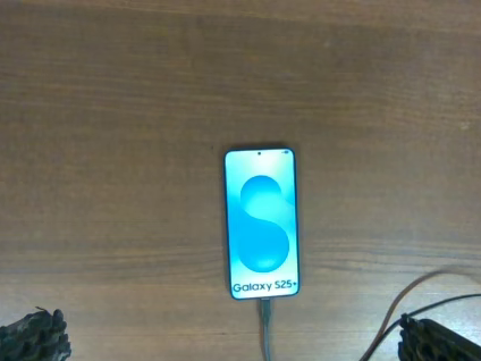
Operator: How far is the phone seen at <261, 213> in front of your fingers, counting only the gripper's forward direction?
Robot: approx. 27.4 cm
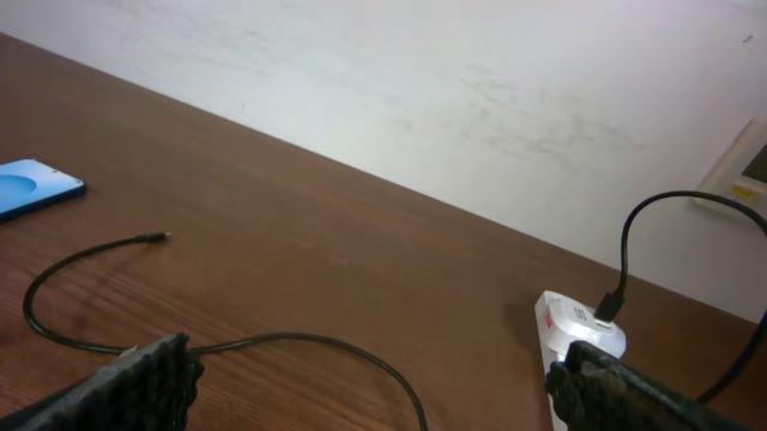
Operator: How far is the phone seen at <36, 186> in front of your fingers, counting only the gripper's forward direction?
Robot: approx. 26.3 cm
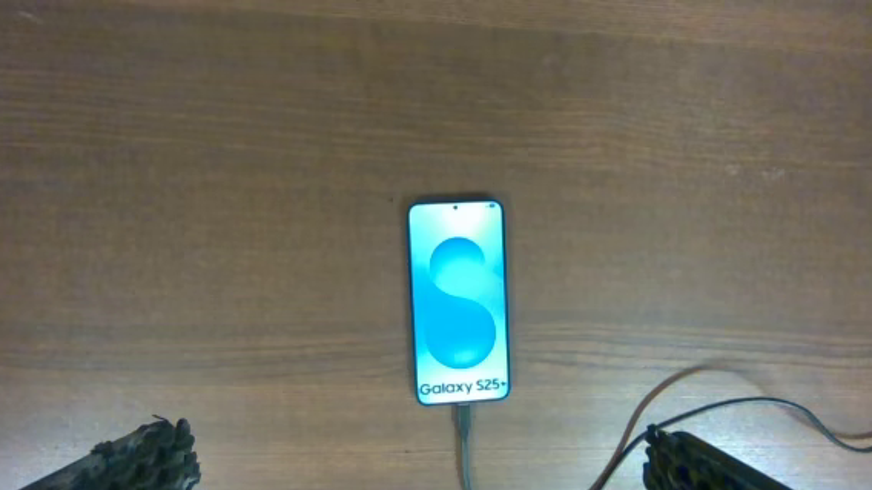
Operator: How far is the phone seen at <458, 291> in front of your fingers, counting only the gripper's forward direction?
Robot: approx. 27.4 cm
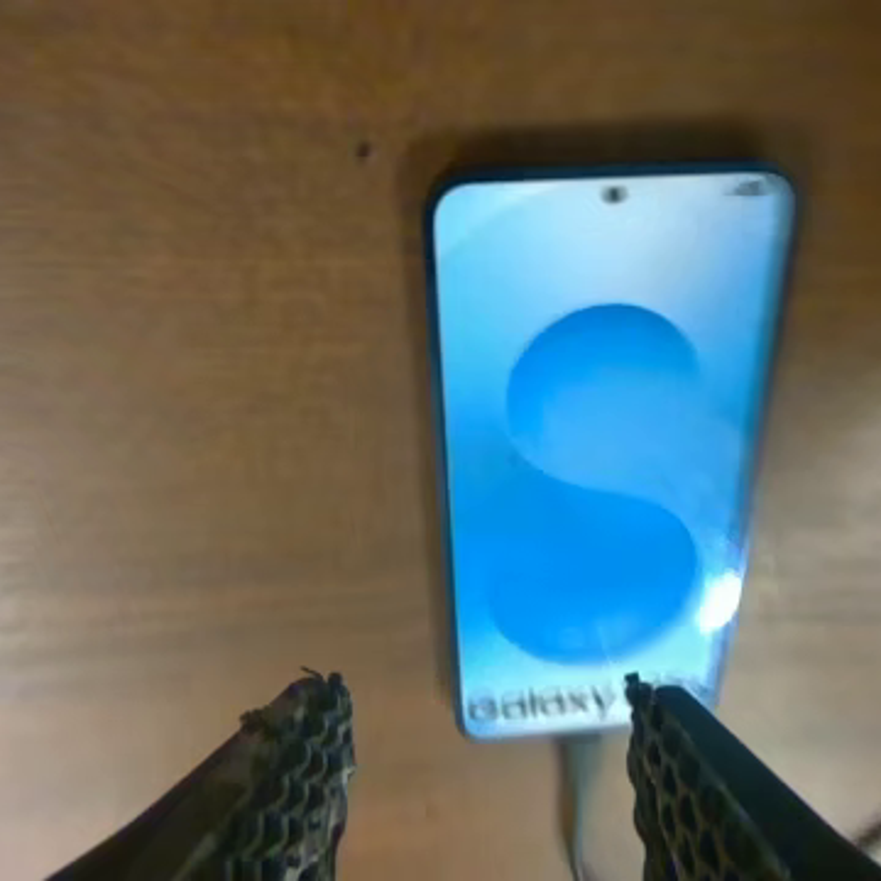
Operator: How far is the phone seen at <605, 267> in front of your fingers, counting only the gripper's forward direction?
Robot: approx. 8.9 cm
